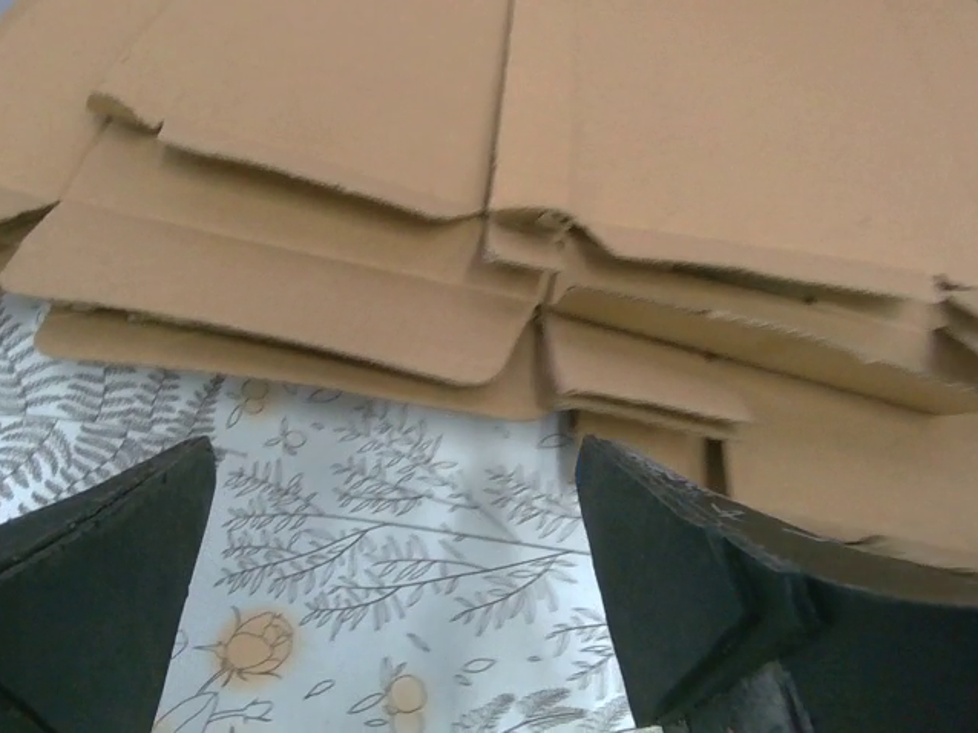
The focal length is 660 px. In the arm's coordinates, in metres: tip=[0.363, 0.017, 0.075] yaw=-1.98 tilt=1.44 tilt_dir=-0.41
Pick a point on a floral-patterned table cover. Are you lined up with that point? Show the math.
Floral-patterned table cover: pixel (394, 611)
Spot straight below the gripper: (385, 544)
Offset right in the picture ≈ 0.002 m
Offset up in the picture ≈ -0.021 m
Picture right, in the arm's axes = (cos(yaw), sin(yaw)) = (cos(-1.98), sin(-1.98)) = (-0.398, -0.917)
Picture up, in the arm's axes = (-sin(yaw), cos(yaw)) = (0.917, -0.398)
Move = offset right × picture right + offset up × picture up = 0.002 × (-0.398, -0.917) + (-0.021) × (0.917, -0.398) = (-0.020, 0.007) m
Target = tip + move = (0.363, 0.017) + (-0.020, 0.007) = (0.343, 0.024) m
Length of the move = √((-0.020)² + 0.007²) = 0.021 m
Lined up (within 0.02 m)? 0.021 ≥ 0.02, so no
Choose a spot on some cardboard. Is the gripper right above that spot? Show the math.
Cardboard: pixel (336, 89)
Spot straight below the gripper: (385, 544)
Offset right in the picture ≈ -0.023 m
Offset up in the picture ≈ 0.172 m
Picture right, in the arm's axes = (cos(yaw), sin(yaw)) = (cos(-1.98), sin(-1.98)) = (-0.398, -0.917)
Picture up, in the arm's axes = (-sin(yaw), cos(yaw)) = (0.917, -0.398)
Move = offset right × picture right + offset up × picture up = -0.023 × (-0.398, -0.917) + 0.172 × (0.917, -0.398) = (0.167, -0.047) m
Target = tip + move = (0.363, 0.017) + (0.167, -0.047) = (0.530, -0.030) m
Length of the move = √(0.167² + (-0.047)²) = 0.173 m
Lined up (within 0.02 m)? 0.173 ≥ 0.02, so no
